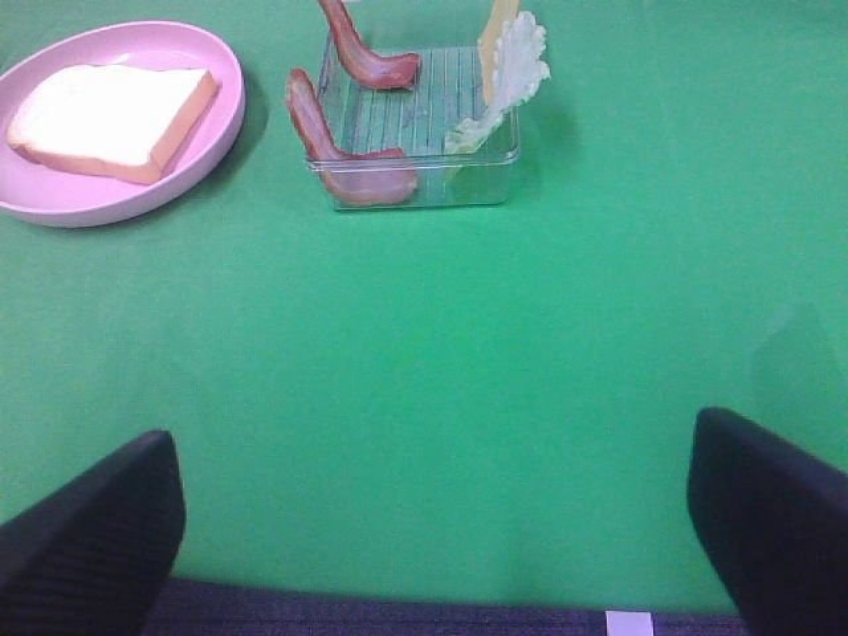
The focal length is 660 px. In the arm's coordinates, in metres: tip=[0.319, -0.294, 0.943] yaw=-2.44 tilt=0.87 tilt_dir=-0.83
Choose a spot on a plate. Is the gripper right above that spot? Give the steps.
Plate: at (40, 195)
Spot straight below the gripper: (434, 585)
Gap right in the image ~ -0.272 m
Gap up in the image ~ 0.256 m
Image right, in the arm's axes = (cos(yaw), sin(yaw)) = (cos(-2.44), sin(-2.44)) = (-0.764, -0.645)
Image up, in the arm's axes = (-sin(yaw), cos(yaw)) = (0.645, -0.764)
Move = gap right * image right + gap up * image up = -0.272 * (-0.764, -0.645) + 0.256 * (0.645, -0.764) = (0.373, -0.020) m
New position = tip + move = (0.319, -0.294) + (0.373, -0.020) = (0.692, -0.314) m
Length of the move = sqrt(0.373**2 + (-0.020)**2) = 0.374 m
Lined up (within 0.02 m)? 0.374 >= 0.02, so no
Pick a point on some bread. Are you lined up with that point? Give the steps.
Bread: at (113, 119)
Spot straight below the gripper: (434, 585)
Gap right in the image ~ -0.225 m
Gap up in the image ~ 0.310 m
Image right, in the arm's axes = (cos(yaw), sin(yaw)) = (cos(-2.44), sin(-2.44)) = (-0.764, -0.645)
Image up, in the arm's axes = (-sin(yaw), cos(yaw)) = (0.645, -0.764)
Move = gap right * image right + gap up * image up = -0.225 * (-0.764, -0.645) + 0.310 * (0.645, -0.764) = (0.372, -0.092) m
New position = tip + move = (0.319, -0.294) + (0.372, -0.092) = (0.691, -0.386) m
Length of the move = sqrt(0.372**2 + (-0.092)**2) = 0.383 m
Lined up (within 0.02 m)? 0.383 >= 0.02, so no
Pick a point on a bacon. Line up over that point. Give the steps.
Bacon: at (375, 72)
Spot straight below the gripper: (434, 585)
Gap right in the image ~ -0.041 m
Gap up in the image ~ 0.364 m
Image right, in the arm's axes = (cos(yaw), sin(yaw)) = (cos(-2.44), sin(-2.44)) = (-0.764, -0.645)
Image up, in the arm's axes = (-sin(yaw), cos(yaw)) = (0.645, -0.764)
Move = gap right * image right + gap up * image up = -0.041 * (-0.764, -0.645) + 0.364 * (0.645, -0.764) = (0.266, -0.252) m
New position = tip + move = (0.319, -0.294) + (0.266, -0.252) = (0.585, -0.546) m
Length of the move = sqrt(0.266**2 + (-0.252)**2) = 0.366 m
Lined up before moving (within 0.02 m)? 0.366 >= 0.02, so no
